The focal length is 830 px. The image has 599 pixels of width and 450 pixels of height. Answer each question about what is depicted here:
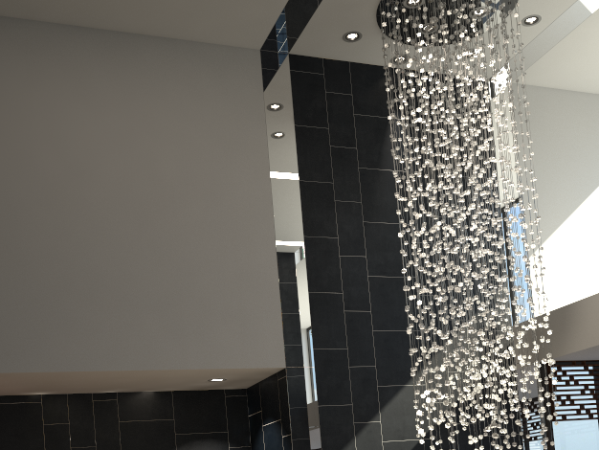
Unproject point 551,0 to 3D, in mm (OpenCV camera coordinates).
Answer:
(2339, -1994, 8476)

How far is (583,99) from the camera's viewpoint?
1023cm

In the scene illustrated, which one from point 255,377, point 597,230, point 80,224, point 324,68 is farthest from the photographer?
point 597,230

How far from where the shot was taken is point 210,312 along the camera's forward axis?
7764 mm

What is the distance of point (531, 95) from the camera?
9.96m

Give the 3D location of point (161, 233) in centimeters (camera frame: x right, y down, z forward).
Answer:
(-127, 8, 785)

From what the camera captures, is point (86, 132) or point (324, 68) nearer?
point (86, 132)

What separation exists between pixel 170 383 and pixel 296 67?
3372 mm

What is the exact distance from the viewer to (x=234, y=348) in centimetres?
773

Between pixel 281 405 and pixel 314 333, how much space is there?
0.77m

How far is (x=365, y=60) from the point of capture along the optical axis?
921 cm

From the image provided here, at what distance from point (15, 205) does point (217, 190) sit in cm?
183

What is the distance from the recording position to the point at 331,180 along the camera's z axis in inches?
342

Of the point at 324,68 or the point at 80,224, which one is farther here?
the point at 324,68

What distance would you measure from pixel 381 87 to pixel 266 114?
4.44 ft

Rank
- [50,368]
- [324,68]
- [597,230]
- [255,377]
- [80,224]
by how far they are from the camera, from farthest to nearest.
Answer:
[597,230] → [324,68] → [255,377] → [80,224] → [50,368]

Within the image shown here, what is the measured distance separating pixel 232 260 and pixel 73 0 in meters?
2.53

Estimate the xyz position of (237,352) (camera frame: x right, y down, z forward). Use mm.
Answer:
(-581, 1164, 7723)

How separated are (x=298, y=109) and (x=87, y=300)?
9.52 ft

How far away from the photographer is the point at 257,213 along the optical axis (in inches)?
326

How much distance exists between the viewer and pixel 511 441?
27.8 feet

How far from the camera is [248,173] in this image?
8.37m

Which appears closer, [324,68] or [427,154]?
[427,154]
